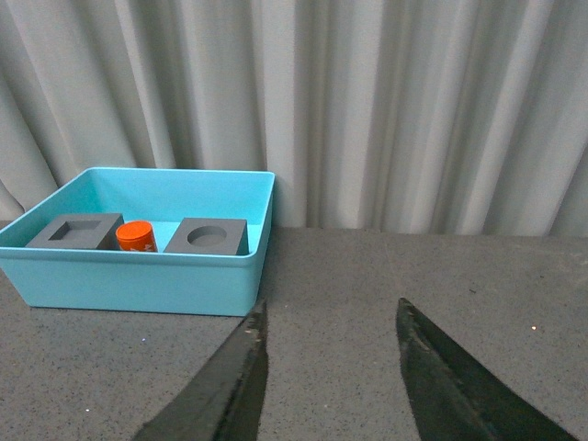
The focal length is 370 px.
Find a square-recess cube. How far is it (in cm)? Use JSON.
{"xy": [70, 231], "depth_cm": 50.0}
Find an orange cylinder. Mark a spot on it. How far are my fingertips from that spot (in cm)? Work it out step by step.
Where the fingertips would meet: pixel (323, 307), depth: about 10.0 cm
Orange cylinder: pixel (135, 236), depth: about 46.6 cm
Forward = object depth - fingertip depth = 46.6 - 10.0 = 36.6 cm
Right of the fingertips: about -21.2 cm
Down from the fingertips: about -0.8 cm
Straight-line distance = sqrt(forward^2 + right^2 + down^2) = sqrt(36.6^2 + (-21.2)^2 + (-0.8)^2) = 42.3 cm
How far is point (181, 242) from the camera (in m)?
0.454
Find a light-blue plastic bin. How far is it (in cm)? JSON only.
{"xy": [86, 279], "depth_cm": 43.0}
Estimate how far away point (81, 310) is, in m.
0.465
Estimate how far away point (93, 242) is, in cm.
45.3
